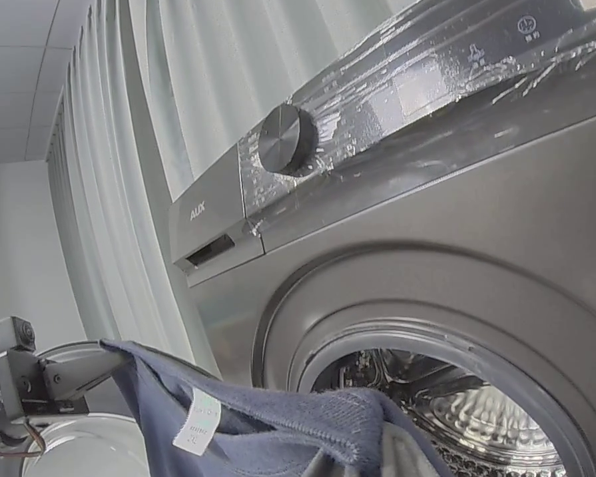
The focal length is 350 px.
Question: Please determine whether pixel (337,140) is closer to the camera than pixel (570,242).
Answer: No

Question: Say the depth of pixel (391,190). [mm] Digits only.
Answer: 233

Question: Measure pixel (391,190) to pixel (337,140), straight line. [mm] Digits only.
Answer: 58

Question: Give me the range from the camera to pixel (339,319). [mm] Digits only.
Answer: 313

